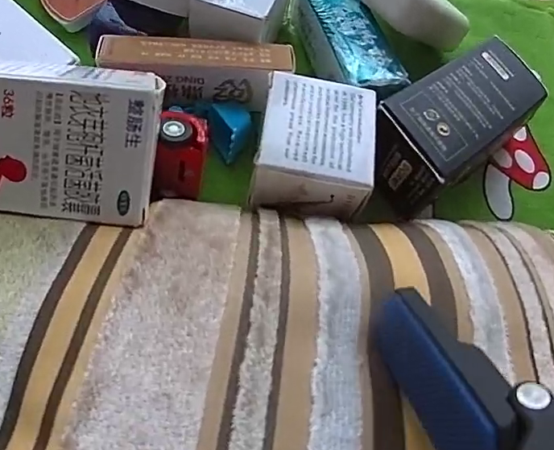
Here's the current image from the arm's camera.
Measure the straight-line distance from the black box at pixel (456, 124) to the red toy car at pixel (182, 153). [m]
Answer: 0.105 m.
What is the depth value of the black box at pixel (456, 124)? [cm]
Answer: 18.0 cm.
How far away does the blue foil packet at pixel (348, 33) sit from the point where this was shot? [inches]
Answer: 8.0 in.
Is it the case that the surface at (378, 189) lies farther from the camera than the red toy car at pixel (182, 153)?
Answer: Yes.
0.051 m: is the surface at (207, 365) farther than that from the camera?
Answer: Yes.
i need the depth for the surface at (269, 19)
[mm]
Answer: 191 mm.
